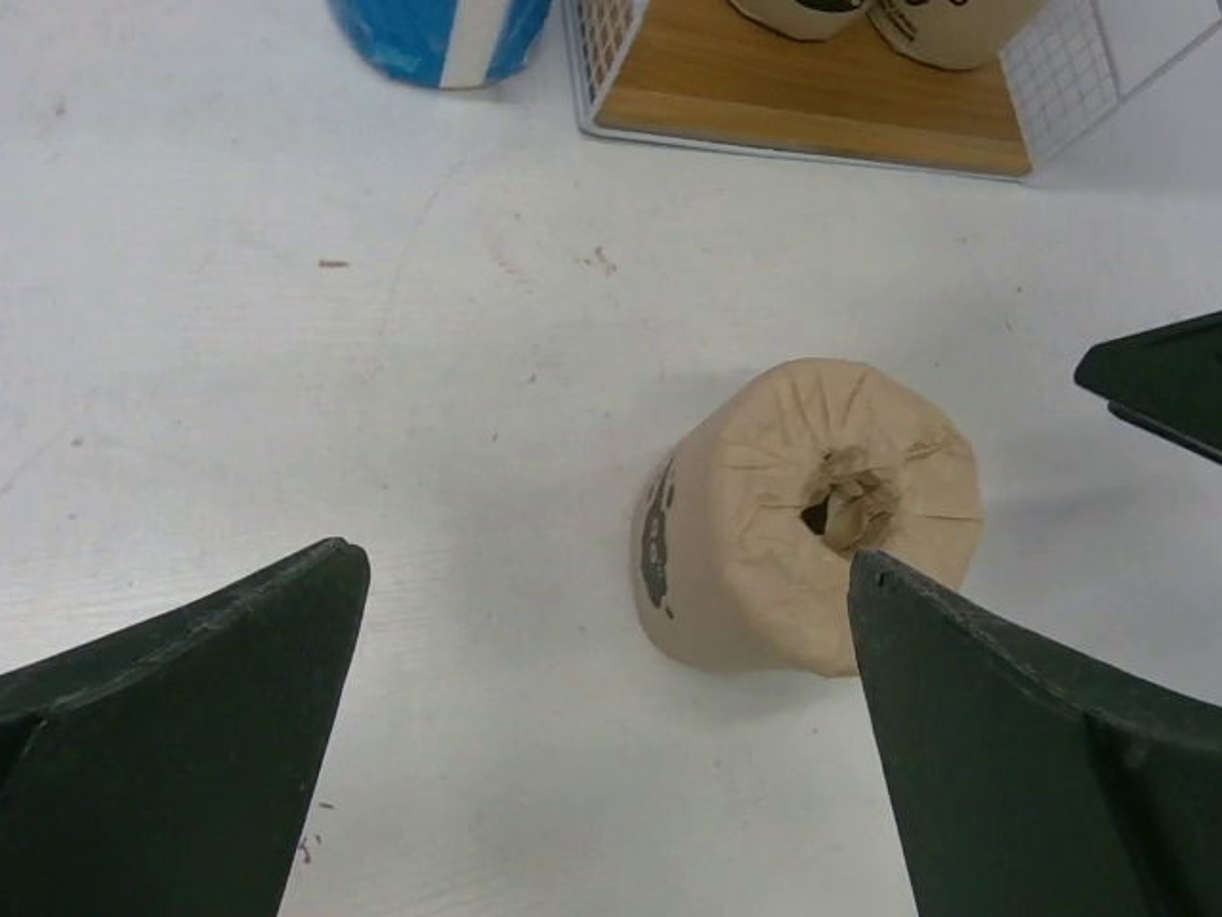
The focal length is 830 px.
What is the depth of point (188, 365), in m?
0.330
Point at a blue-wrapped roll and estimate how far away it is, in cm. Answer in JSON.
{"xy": [442, 42], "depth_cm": 37.3}
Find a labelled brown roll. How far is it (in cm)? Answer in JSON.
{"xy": [823, 469], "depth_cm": 28.9}
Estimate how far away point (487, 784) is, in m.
0.325
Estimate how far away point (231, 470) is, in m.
0.325
